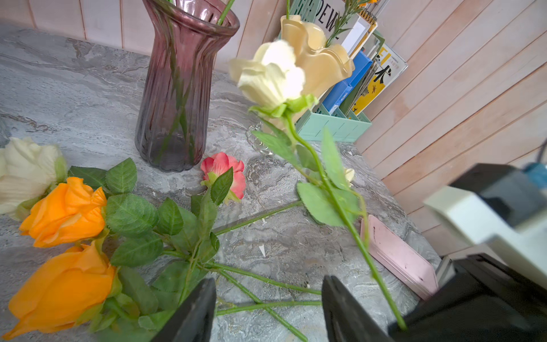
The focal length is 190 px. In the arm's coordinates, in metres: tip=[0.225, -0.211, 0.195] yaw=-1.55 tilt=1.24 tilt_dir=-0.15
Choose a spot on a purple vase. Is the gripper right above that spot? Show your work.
Purple vase: at (191, 38)
Going straight down, the gripper lands at: (196, 326)
Gap right in the image ≈ -0.088 m
Gap up in the image ≈ 0.188 m
Image right, in the arm's axes = (cos(yaw), sin(yaw)) = (cos(-1.55), sin(-1.55)) = (0.021, -1.000)
Image up, in the arm's axes = (-sin(yaw), cos(yaw)) = (1.000, 0.021)
Move = gap right × image right + gap up × image up = -0.088 × (0.021, -1.000) + 0.188 × (1.000, 0.021) = (0.186, 0.092) m
Target = tip + move = (0.225, -0.211) + (0.186, 0.092) = (0.411, -0.119) m
Length of the move = √(0.186² + 0.092²) = 0.208 m
Lined up (within 0.02 m)? 0.208 ≥ 0.02, so no
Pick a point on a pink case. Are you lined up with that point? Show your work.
Pink case: at (390, 250)
Going straight down, the gripper lands at: (196, 326)
Gap right in the image ≈ 0.378 m
Gap up in the image ≈ 0.137 m
Image right, in the arm's axes = (cos(yaw), sin(yaw)) = (cos(-1.55), sin(-1.55)) = (0.021, -1.000)
Image up, in the arm's axes = (-sin(yaw), cos(yaw)) = (1.000, 0.021)
Move = gap right × image right + gap up × image up = 0.378 × (0.021, -1.000) + 0.137 × (1.000, 0.021) = (0.145, -0.375) m
Target = tip + move = (0.225, -0.211) + (0.145, -0.375) = (0.370, -0.586) m
Length of the move = √(0.145² + (-0.375)²) = 0.402 m
Lined up (within 0.02 m)? 0.402 ≥ 0.02, so no
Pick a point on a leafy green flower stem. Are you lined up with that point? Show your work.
Leafy green flower stem: at (248, 308)
Going straight down, the gripper lands at: (196, 326)
Gap right in the image ≈ 0.058 m
Gap up in the image ≈ 0.019 m
Image right, in the arm's axes = (cos(yaw), sin(yaw)) = (cos(-1.55), sin(-1.55)) = (0.021, -1.000)
Image up, in the arm's axes = (-sin(yaw), cos(yaw)) = (1.000, 0.021)
Move = gap right × image right + gap up × image up = 0.058 × (0.021, -1.000) + 0.019 × (1.000, 0.021) = (0.020, -0.058) m
Target = tip + move = (0.225, -0.211) + (0.020, -0.058) = (0.245, -0.269) m
Length of the move = √(0.020² + (-0.058)²) = 0.061 m
Lined up (within 0.02 m)? 0.061 ≥ 0.02, so no
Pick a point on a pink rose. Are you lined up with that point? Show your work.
Pink rose: at (217, 164)
Going straight down, the gripper lands at: (196, 326)
Gap right in the image ≈ -0.023 m (measured in the arm's xy plane; from this camera angle, the point appears right of the landing spot)
Gap up in the image ≈ 0.184 m
Image right, in the arm's axes = (cos(yaw), sin(yaw)) = (cos(-1.55), sin(-1.55)) = (0.021, -1.000)
Image up, in the arm's axes = (-sin(yaw), cos(yaw)) = (1.000, 0.021)
Move = gap right × image right + gap up × image up = -0.023 × (0.021, -1.000) + 0.184 × (1.000, 0.021) = (0.184, 0.027) m
Target = tip + move = (0.225, -0.211) + (0.184, 0.027) = (0.409, -0.184) m
Length of the move = √(0.184² + 0.027²) = 0.186 m
Lined up (within 0.02 m)? 0.186 ≥ 0.02, so no
